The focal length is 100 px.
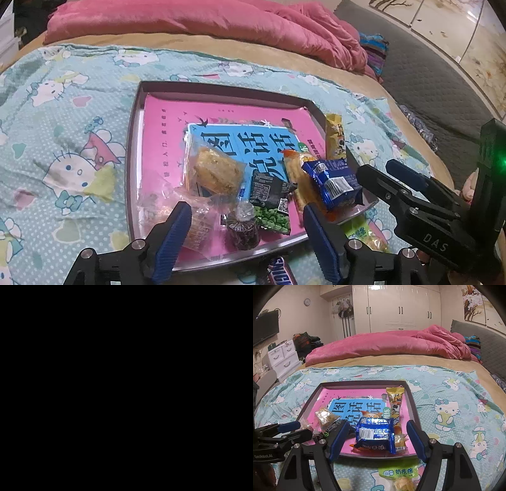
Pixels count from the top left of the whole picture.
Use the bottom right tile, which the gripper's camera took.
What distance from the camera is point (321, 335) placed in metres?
2.016

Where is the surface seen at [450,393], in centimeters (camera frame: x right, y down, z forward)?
(26.0, -0.9, 28.0)

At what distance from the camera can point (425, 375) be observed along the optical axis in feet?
1.236

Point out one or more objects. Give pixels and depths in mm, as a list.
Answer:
- pink duvet (387, 343): 575 mm
- blue biscuit pack (374, 432): 151 mm
- Hello Kitty sheet (450, 409): 231 mm
- yellow bar (395, 402): 193 mm
- green pack (398, 472): 137 mm
- tray (411, 399): 248 mm

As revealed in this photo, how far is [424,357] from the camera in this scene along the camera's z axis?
560 millimetres

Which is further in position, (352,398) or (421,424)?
(352,398)

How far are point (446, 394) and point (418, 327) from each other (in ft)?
8.626

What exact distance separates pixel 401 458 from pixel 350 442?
0.356 feet

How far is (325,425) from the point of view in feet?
0.633

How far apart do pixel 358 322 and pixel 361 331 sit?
289mm

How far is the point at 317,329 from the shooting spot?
5.823ft

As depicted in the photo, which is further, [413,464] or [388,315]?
[388,315]

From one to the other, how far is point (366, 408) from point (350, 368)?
0.279 metres

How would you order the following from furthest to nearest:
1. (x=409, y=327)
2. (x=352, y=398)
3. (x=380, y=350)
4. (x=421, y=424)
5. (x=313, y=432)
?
(x=409, y=327) > (x=380, y=350) > (x=352, y=398) > (x=421, y=424) > (x=313, y=432)

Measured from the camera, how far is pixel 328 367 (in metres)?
0.475

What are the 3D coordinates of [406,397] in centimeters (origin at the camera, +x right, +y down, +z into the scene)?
(8.0, 0.5, 27.5)

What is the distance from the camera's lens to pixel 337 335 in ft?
8.767

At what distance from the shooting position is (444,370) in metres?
0.416
